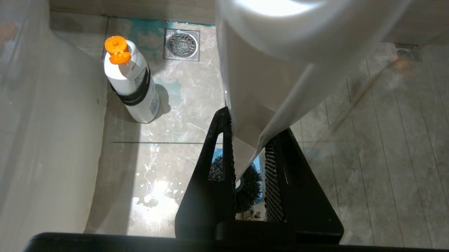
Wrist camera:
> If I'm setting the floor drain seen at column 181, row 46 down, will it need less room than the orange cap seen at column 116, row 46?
no
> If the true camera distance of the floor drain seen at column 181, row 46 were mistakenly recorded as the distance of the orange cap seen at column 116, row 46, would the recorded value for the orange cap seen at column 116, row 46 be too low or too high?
too high
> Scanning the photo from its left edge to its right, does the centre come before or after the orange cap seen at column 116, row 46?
after
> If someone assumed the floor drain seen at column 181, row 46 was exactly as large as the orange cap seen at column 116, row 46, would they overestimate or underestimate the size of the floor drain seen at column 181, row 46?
underestimate
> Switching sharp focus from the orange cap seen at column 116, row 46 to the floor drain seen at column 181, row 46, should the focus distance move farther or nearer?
farther
